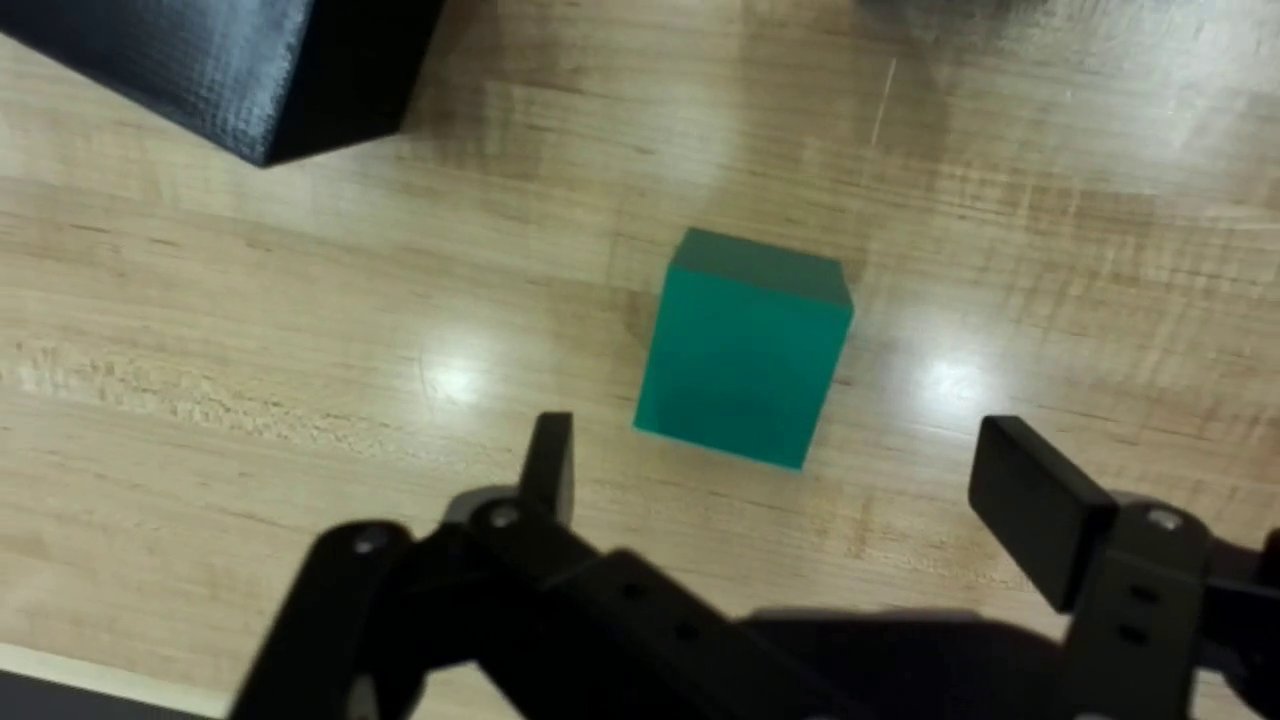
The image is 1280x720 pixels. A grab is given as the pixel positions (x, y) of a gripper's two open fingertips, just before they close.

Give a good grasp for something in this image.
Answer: [[620, 297], [855, 361]]

